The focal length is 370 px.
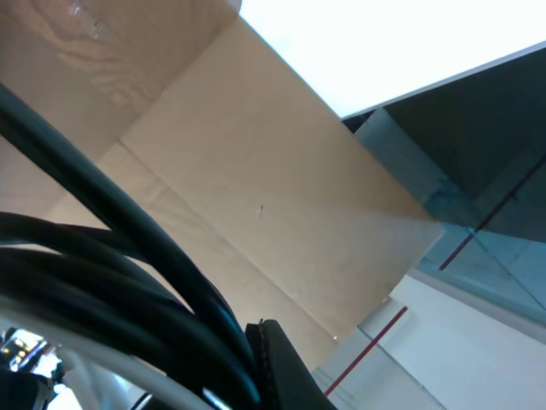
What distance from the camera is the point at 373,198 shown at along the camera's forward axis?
3.187 ft

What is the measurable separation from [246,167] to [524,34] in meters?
0.601

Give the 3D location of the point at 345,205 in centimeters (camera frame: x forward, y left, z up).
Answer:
(96.3, -18.2, -0.2)

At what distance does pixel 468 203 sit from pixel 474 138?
0.604 feet

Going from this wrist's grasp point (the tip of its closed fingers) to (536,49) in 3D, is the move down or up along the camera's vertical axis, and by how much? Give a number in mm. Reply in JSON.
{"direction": "up", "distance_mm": 205}

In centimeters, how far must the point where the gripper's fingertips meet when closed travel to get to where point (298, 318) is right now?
92.6

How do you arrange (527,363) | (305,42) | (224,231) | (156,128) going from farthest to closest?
(527,363) → (224,231) → (156,128) → (305,42)

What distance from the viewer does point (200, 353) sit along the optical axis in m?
0.071

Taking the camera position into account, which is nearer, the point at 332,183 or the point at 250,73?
the point at 250,73

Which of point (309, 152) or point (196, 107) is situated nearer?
point (196, 107)

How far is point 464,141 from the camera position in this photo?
41.66 inches

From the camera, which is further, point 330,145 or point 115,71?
point 330,145

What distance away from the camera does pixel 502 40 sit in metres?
0.450

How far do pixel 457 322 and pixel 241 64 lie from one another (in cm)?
205.3

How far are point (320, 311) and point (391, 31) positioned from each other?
2.255 ft

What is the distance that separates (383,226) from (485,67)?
0.536m

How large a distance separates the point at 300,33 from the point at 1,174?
23.04 inches

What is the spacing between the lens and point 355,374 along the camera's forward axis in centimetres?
312.2

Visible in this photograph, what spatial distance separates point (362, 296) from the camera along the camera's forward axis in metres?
1.001

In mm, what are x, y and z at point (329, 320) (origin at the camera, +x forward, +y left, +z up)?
(994, -147, -306)

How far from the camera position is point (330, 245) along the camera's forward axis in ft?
3.184

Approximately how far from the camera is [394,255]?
100.0 cm

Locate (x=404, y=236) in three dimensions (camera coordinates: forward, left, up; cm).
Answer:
(99.7, -34.0, -8.2)

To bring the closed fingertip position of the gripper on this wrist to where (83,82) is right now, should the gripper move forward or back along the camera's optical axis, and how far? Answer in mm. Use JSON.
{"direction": "forward", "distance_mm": 368}

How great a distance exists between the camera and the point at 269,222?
3.075 feet

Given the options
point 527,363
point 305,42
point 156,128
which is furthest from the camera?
point 527,363

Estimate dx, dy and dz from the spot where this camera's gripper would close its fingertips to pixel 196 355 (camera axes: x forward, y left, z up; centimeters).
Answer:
(-2.5, 0.5, 0.5)
